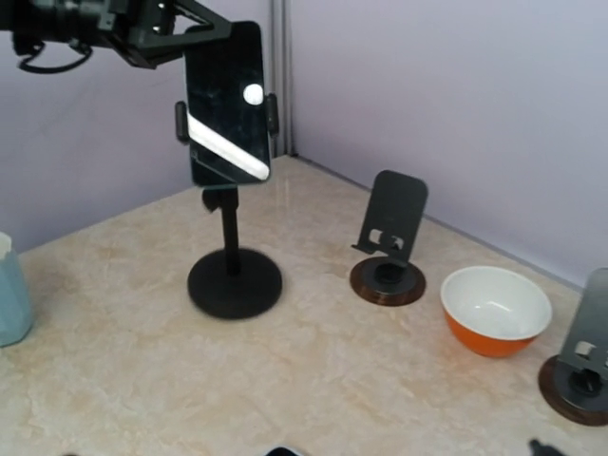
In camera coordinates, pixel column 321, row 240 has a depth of 676 millimetres.
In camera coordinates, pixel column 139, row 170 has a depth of 791 millimetres.
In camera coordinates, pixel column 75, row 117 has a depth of 680 millimetres.
